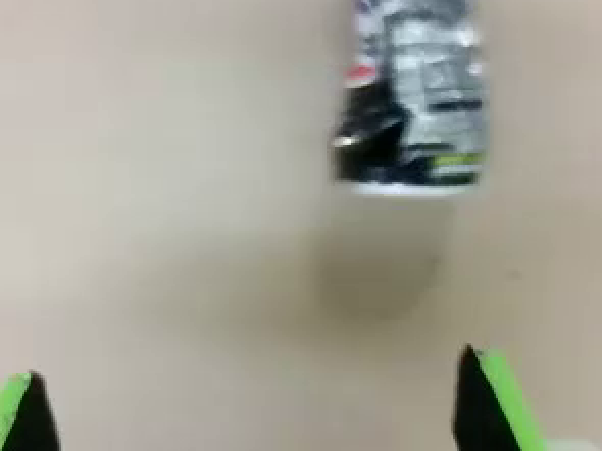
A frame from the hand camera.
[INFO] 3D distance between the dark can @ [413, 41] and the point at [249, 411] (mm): 159
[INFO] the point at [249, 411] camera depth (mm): 299
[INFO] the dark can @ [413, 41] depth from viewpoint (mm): 248
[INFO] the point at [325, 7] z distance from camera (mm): 272
